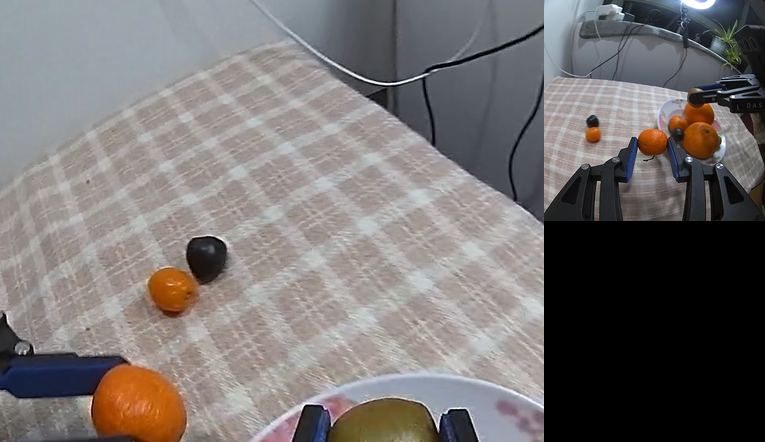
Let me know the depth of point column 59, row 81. Roughly 15.5 inches.
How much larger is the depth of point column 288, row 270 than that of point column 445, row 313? Roughly 1.5 inches.
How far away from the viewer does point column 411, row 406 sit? Roughly 4.2 inches.
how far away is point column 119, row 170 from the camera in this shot Roughly 14.8 inches.
